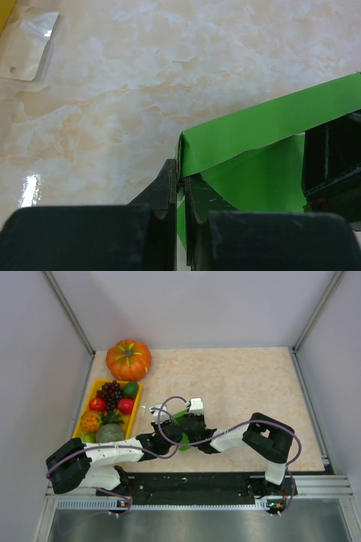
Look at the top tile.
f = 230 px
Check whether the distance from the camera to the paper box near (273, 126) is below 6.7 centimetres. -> No.
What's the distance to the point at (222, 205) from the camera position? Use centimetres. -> 8.1 centimetres.
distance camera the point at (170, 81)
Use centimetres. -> 23.8 centimetres.
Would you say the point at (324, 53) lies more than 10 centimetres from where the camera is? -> Yes.
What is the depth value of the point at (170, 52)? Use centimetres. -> 24.5 centimetres.
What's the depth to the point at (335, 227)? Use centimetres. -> 3.2 centimetres.
